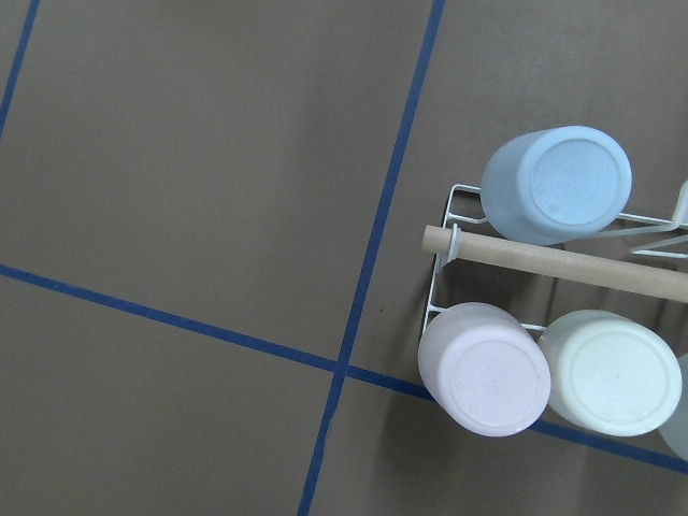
In terms of distance to the camera, which is greater: the spot at [475, 231] or the spot at [84, 168]? The spot at [84, 168]
The spot at [273, 62] is how far from the camera, in millimeters? About 457 mm
How far away from the viewer does the spot at [572, 495] sit, in millimeters? About 387 mm
How far away does the spot at [317, 135] sit from the point where this was shot, in millimeters? About 444 mm
does the camera sit more than 200 mm from the spot at [381, 435]
(Y/N) Y
How far from the camera would you say the spot at [311, 53] is, in millimeters? About 452 mm
